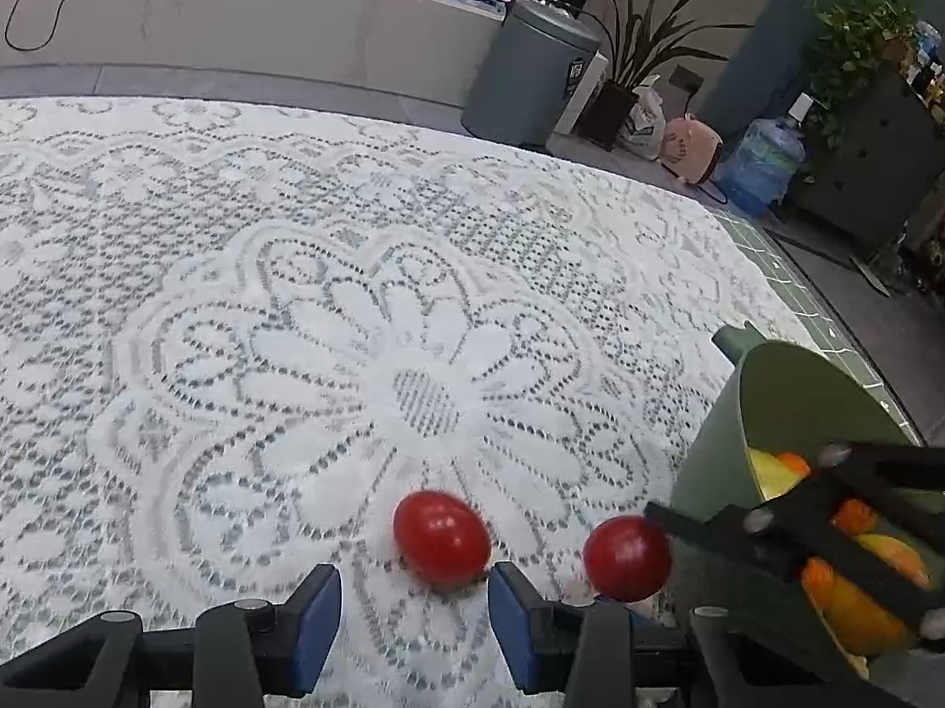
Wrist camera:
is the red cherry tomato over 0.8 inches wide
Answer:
Yes
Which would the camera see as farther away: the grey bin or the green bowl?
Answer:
The grey bin
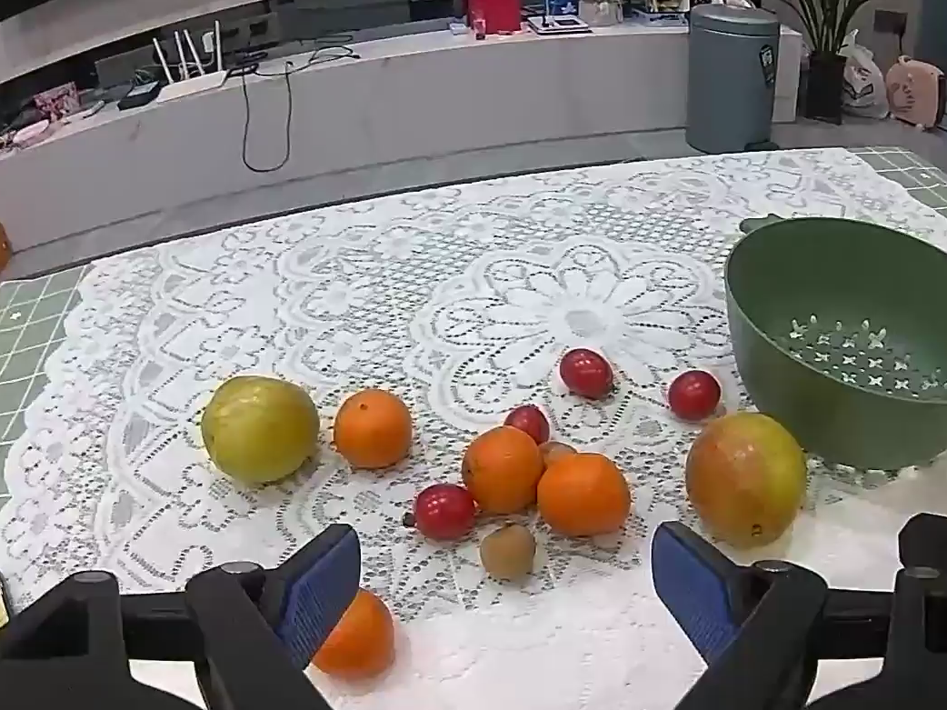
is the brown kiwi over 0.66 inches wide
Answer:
Yes
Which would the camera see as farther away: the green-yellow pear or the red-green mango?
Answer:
The green-yellow pear
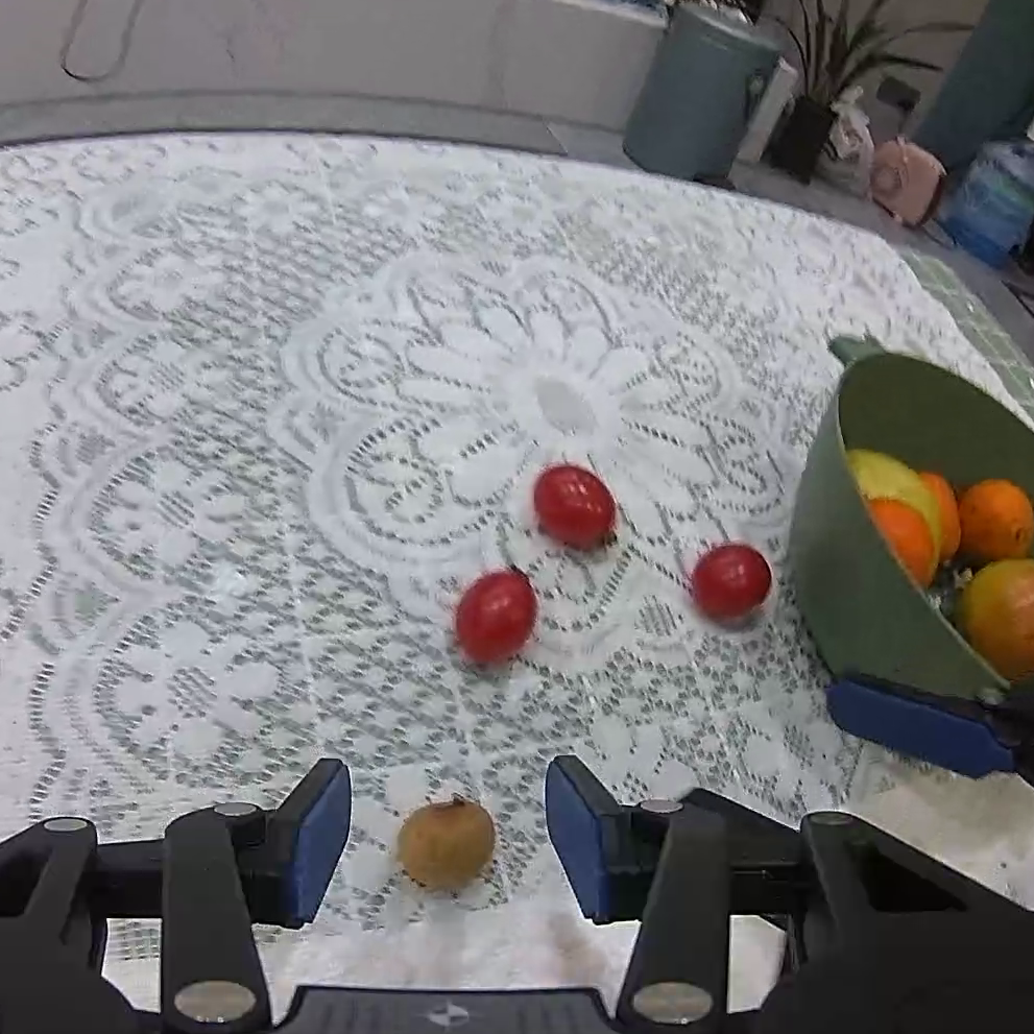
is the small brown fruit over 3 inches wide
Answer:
No
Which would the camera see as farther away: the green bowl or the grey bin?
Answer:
The grey bin
